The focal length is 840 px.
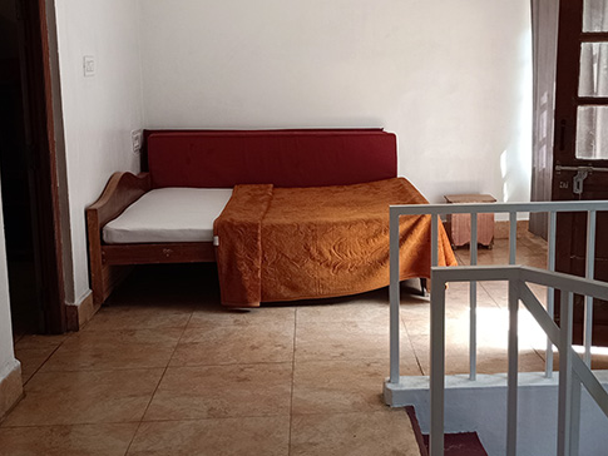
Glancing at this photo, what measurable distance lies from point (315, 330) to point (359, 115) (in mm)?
2427

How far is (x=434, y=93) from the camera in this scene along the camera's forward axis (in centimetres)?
628

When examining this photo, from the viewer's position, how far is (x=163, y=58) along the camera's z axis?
20.4ft

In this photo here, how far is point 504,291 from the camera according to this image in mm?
5040

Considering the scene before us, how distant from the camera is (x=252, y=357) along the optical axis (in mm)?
3960

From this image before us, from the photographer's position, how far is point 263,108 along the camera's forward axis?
20.6ft

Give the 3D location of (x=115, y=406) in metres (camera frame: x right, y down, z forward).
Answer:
(-0.76, 0.73, 3.44)

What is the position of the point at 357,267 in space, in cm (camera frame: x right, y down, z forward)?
(30, 22, 470)

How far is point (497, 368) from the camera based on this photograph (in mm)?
3750

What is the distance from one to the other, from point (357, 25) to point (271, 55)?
68 cm

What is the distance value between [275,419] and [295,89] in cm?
348

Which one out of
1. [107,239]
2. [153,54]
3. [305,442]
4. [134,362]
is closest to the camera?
[305,442]

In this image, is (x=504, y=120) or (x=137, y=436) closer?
(x=137, y=436)

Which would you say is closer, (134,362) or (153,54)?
(134,362)

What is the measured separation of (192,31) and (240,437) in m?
3.84

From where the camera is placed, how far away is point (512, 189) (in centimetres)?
643

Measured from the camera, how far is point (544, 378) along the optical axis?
3.42m

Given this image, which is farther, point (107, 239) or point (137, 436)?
point (107, 239)

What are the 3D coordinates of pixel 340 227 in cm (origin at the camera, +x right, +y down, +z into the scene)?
(20, 0, 466)

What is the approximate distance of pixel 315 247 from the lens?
15.3 ft

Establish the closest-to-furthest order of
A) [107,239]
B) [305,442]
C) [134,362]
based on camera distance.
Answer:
1. [305,442]
2. [134,362]
3. [107,239]

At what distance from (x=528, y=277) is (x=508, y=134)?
14.1ft

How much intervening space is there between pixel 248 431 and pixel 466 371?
1.10 metres
